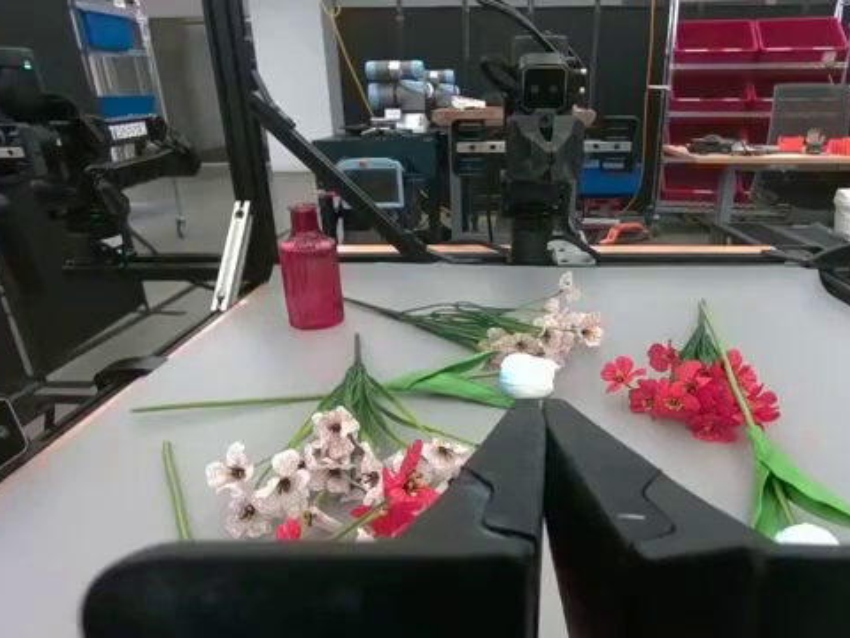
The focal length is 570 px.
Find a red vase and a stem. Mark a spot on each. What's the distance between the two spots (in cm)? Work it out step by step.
Red vase: at (307, 250), depth: about 57.8 cm
Stem: at (170, 461), depth: about 38.6 cm
Offset across the image: about 17.0 cm
Depth offset = 57.8 - 38.6 = 19.2 cm
Total distance = sqrt(offset across the image^2 + depth offset^2) = sqrt(17.0^2 + 19.2^2) = 25.6 cm
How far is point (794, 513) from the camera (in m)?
0.325
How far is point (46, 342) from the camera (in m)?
2.380
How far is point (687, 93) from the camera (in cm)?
420.8
